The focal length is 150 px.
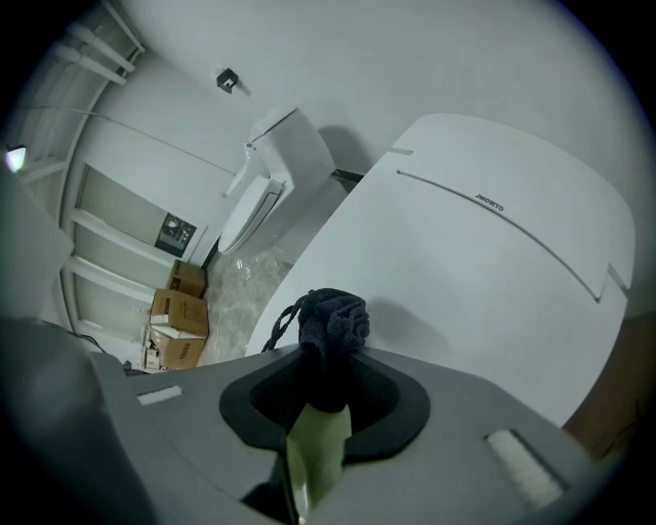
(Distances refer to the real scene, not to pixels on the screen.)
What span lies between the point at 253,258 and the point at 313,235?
0.804m

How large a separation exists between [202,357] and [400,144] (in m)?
2.384

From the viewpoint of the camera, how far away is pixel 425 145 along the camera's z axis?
180mm

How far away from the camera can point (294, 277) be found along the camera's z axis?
247 mm

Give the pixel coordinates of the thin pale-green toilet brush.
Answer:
[315,447]

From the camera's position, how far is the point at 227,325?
1.267m

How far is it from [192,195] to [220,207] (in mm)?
453

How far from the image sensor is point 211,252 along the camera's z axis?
7.215ft

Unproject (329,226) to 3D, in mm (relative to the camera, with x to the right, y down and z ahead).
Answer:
(3, -65, 240)

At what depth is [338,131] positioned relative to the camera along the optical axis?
61.2cm

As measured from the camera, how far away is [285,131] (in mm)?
437

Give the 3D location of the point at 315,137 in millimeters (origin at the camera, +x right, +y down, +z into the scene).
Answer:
(-48, -502, 495)

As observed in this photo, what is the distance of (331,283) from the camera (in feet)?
0.666

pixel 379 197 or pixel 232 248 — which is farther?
pixel 232 248

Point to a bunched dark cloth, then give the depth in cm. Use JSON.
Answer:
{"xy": [334, 318], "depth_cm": 9.7}

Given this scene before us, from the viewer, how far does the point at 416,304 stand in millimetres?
137

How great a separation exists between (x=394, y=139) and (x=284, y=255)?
80.1cm

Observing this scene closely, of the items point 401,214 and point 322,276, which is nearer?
point 401,214

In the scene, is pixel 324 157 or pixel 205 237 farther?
pixel 205 237
